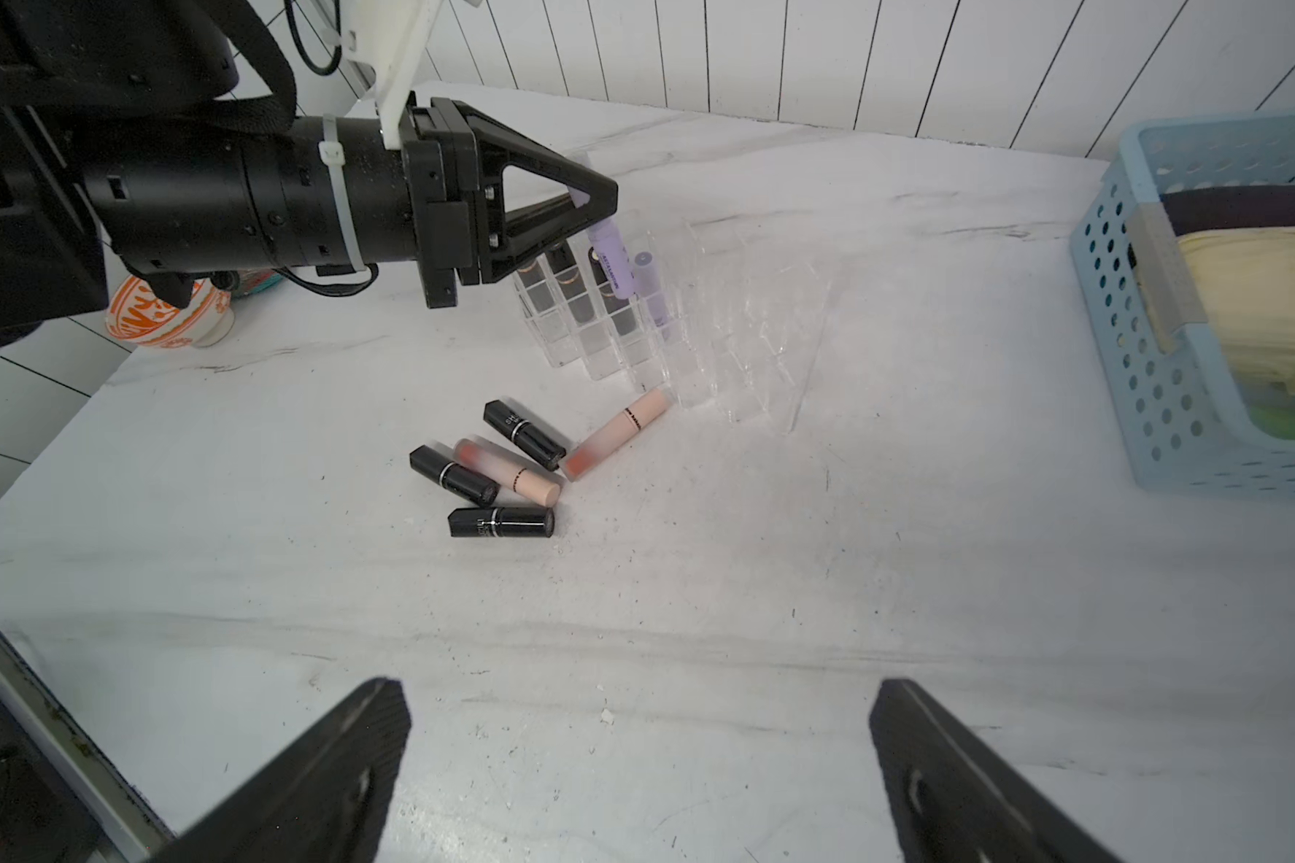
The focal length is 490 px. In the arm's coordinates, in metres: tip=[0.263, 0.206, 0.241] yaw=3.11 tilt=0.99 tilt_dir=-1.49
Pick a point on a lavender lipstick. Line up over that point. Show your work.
Lavender lipstick: pixel (612, 255)
Going straight down, the gripper lands at: (707, 717)
Error right in the picture ≈ -0.040 m
Error up in the picture ≈ 0.240 m
Picture right, in the arm's axes = (cos(yaw), sin(yaw)) = (cos(3.11), sin(3.11)) = (-1.000, 0.032)
Picture up, in the arm's axes = (-sin(yaw), cos(yaw)) = (-0.032, -1.000)
Move = error right * picture right + error up * picture up = -0.040 * (-1.000, 0.032) + 0.240 * (-0.032, -1.000) = (0.032, -0.241) m
Goal = tip + move = (0.263, 0.206) + (0.032, -0.241) = (0.295, -0.035) m
Distance to move = sqrt(0.032^2 + (-0.241)^2) = 0.243 m
Lined up to begin with (within 0.02 m)? 0.243 >= 0.02, so no
